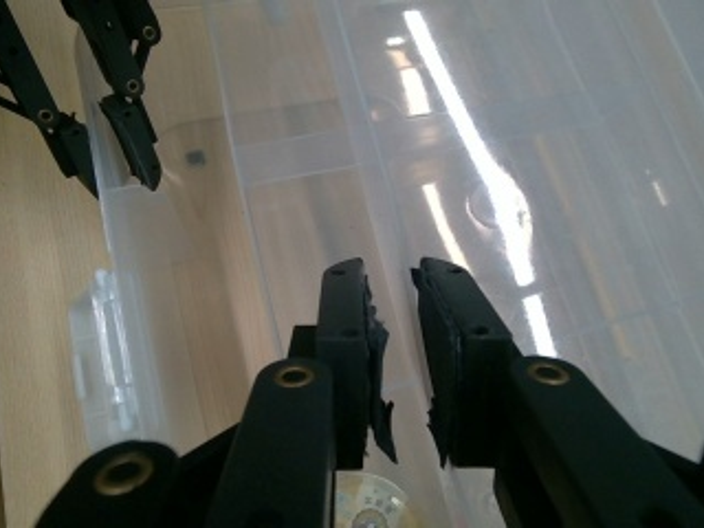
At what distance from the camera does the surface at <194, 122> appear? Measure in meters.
Approximately 0.315 meters.

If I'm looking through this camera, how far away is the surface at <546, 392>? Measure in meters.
Approximately 0.064 meters.

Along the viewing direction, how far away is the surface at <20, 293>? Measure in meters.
Approximately 0.268 meters.

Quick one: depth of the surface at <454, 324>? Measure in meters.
Approximately 0.080 meters.

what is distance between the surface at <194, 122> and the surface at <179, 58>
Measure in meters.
Approximately 0.052 meters.

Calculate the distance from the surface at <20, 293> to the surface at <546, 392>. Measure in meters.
Approximately 0.294 meters.

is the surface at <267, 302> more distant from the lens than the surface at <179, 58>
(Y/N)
N.

